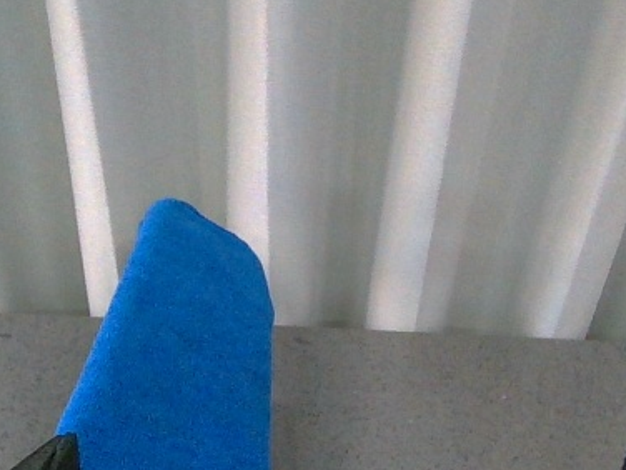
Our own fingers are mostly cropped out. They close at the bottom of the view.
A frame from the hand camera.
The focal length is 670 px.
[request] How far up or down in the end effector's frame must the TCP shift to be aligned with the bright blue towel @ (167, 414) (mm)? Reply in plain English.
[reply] The gripper's vertical error to the bright blue towel @ (167, 414), expressed in its own frame, is 130 mm down.
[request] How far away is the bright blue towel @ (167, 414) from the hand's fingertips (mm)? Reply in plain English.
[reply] The distance from the fingertips to the bright blue towel is 231 mm.
